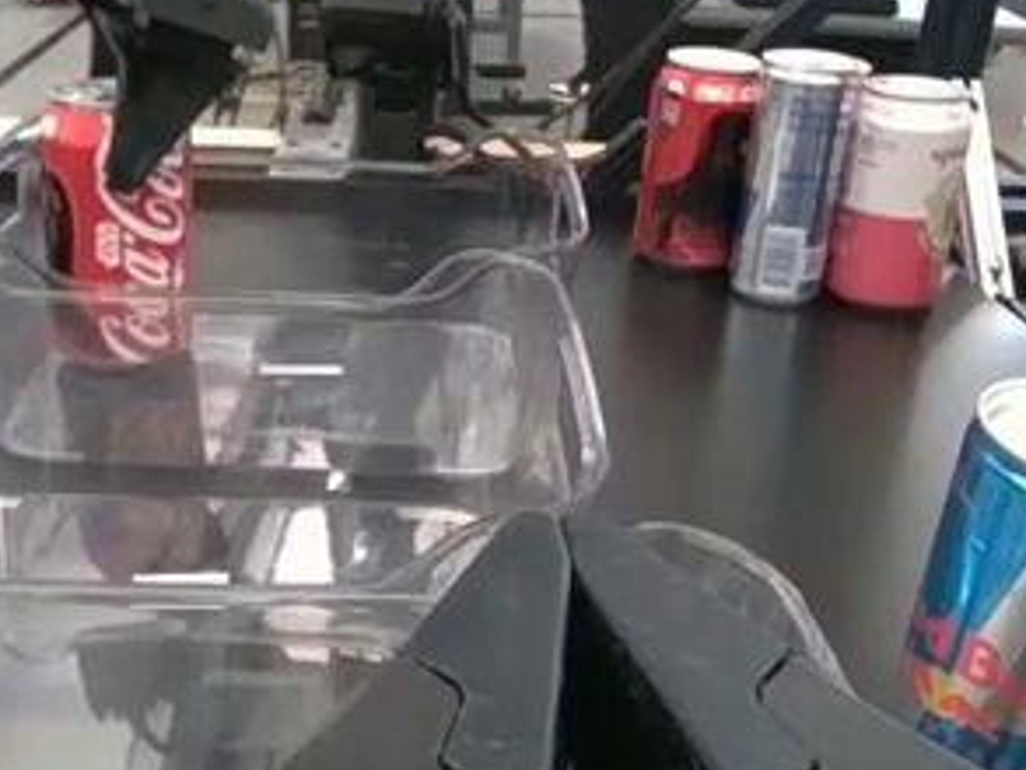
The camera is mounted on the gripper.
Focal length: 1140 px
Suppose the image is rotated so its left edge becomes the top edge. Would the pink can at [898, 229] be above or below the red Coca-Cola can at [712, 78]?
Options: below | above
below

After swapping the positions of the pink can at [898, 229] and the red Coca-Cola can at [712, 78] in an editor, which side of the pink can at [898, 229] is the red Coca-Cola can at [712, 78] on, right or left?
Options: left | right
right

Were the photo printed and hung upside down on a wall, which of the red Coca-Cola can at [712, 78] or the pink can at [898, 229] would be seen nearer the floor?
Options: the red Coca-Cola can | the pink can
the red Coca-Cola can

